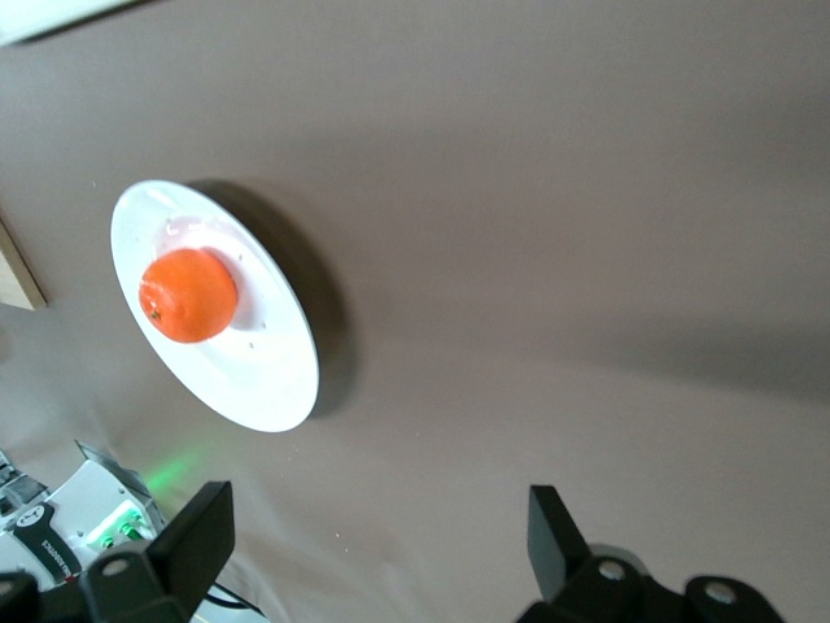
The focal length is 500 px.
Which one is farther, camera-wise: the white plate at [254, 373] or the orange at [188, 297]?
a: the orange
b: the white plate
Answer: b
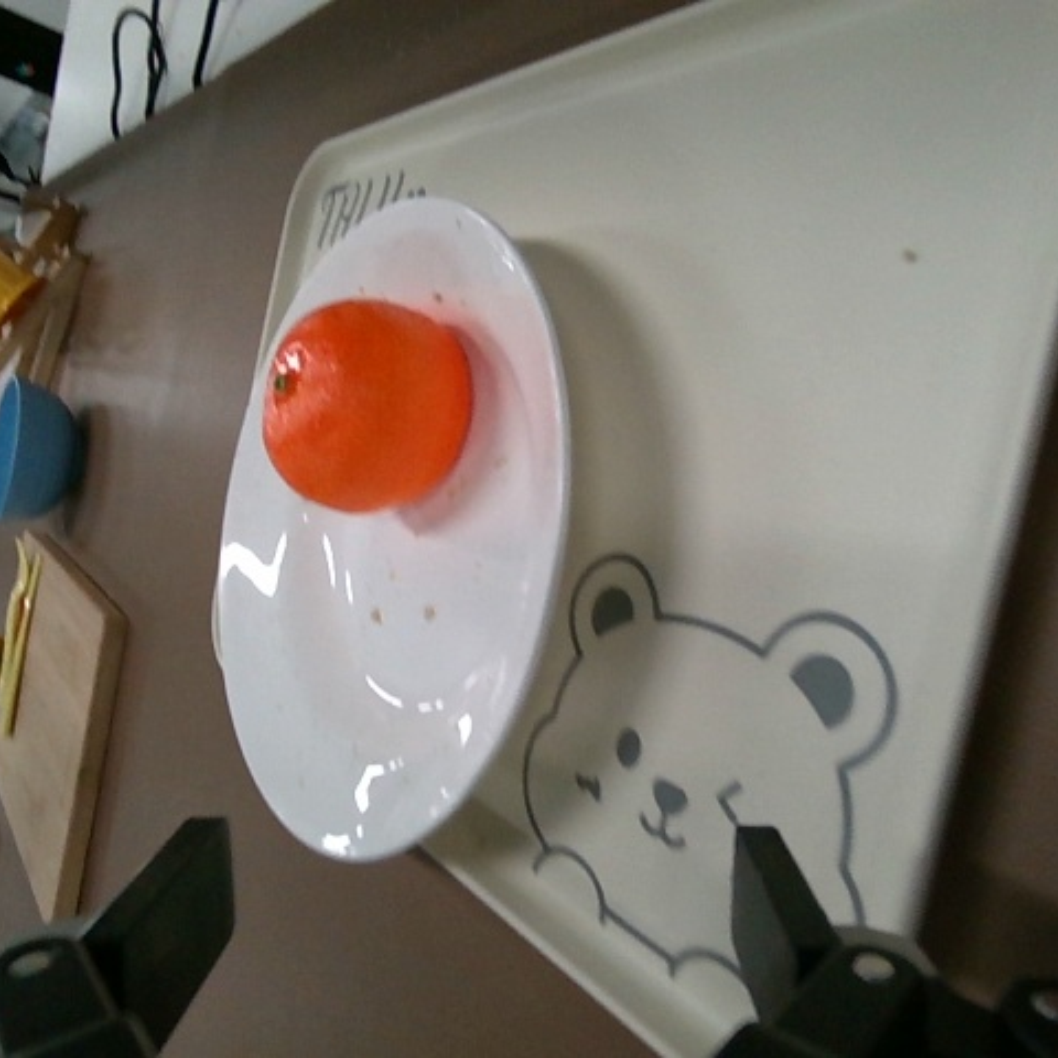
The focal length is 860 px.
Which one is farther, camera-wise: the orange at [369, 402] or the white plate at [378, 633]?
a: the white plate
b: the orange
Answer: a
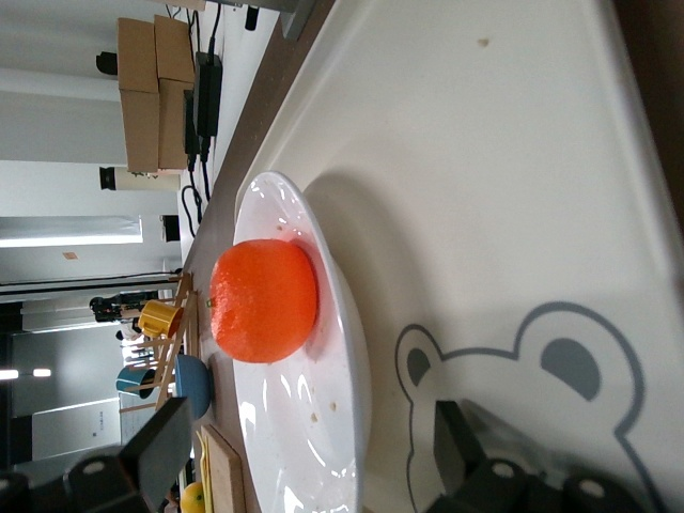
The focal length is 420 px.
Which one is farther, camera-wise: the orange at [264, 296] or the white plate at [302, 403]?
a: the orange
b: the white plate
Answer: b
